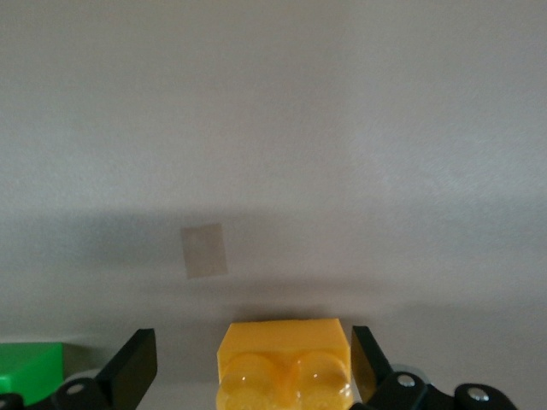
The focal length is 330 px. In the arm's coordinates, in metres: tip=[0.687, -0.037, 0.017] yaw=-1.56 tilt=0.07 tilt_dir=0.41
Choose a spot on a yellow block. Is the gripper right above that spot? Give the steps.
Yellow block: pixel (285, 367)
Going straight down, the gripper lands at: (259, 315)
Gap right in the picture ≈ 0.015 m
Gap up in the picture ≈ -0.013 m
Picture right, in the arm's axes = (cos(yaw), sin(yaw)) = (cos(-1.56), sin(-1.56)) = (0.011, -1.000)
Picture up, in the arm's axes = (-sin(yaw), cos(yaw)) = (1.000, 0.011)
Move = gap right * picture right + gap up * picture up = 0.015 * (0.011, -1.000) + (-0.013) * (1.000, 0.011) = (-0.013, -0.015) m
New position = tip + move = (0.687, -0.037) + (-0.013, -0.015) = (0.674, -0.052) m
Distance to move = sqrt((-0.013)^2 + (-0.015)^2) = 0.01985 m
Lined up (within 0.02 m)? 0.01985 < 0.02, so yes
